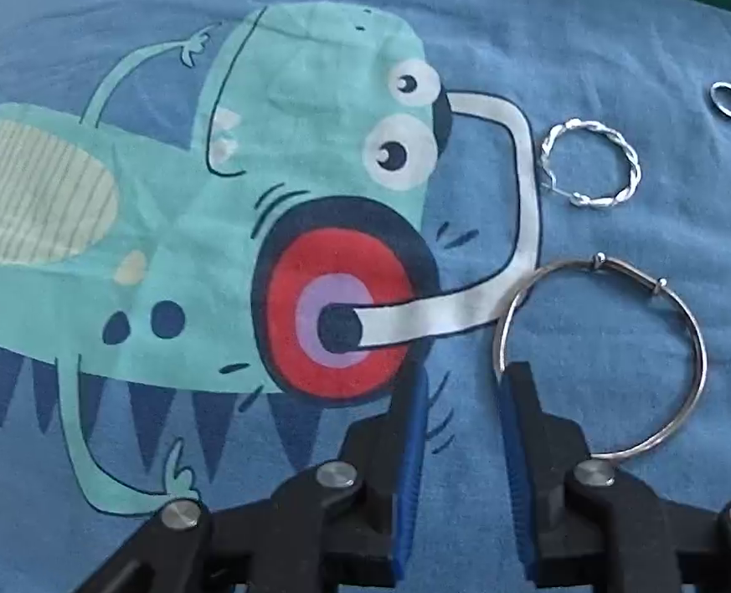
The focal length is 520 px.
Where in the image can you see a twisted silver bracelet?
[589, 163]

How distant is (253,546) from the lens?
2.89 inches

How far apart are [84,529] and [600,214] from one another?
216 mm

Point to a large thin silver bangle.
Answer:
(701, 346)

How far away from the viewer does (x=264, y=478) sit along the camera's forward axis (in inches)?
5.88

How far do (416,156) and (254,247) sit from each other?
0.066 meters

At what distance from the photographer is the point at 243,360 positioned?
16.3 centimetres

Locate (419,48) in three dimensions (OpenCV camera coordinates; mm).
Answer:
(20, -105, 200)

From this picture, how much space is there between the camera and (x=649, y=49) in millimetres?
188

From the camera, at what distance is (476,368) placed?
6.05 inches

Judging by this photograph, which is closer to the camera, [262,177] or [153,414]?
[153,414]

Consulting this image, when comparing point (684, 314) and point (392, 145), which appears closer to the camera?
point (684, 314)

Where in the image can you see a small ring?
[729,99]

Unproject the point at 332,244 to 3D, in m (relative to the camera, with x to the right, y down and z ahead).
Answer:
(-0.011, -0.017, 0.174)

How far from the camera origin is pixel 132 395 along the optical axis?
0.536ft

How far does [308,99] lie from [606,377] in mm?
153

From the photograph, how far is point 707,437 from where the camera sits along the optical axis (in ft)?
0.437

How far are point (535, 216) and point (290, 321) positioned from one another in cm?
9.0

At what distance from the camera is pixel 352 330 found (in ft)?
0.533

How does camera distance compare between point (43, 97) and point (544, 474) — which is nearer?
point (544, 474)
